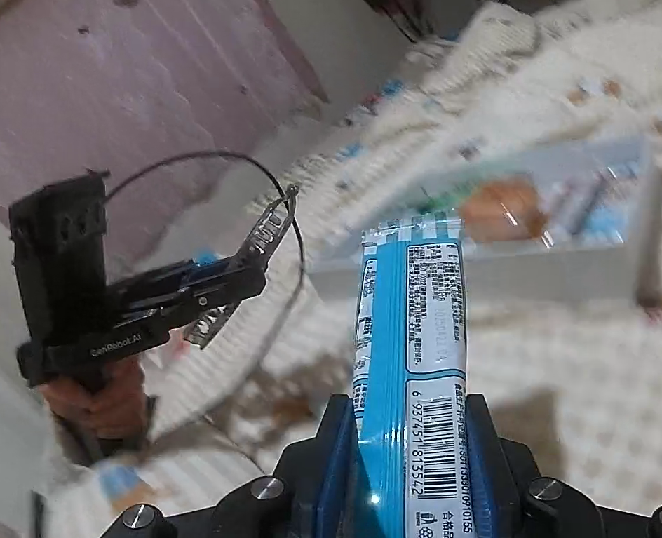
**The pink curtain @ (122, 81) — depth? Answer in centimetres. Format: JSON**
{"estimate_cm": 139.7}

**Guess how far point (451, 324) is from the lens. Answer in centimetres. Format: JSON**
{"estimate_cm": 12.6}

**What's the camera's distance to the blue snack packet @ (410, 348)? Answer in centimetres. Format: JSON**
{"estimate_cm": 12.2}

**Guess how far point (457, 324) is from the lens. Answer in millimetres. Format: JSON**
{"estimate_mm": 125}

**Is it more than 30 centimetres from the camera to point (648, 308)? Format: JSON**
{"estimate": false}

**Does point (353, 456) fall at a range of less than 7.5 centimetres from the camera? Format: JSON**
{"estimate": false}

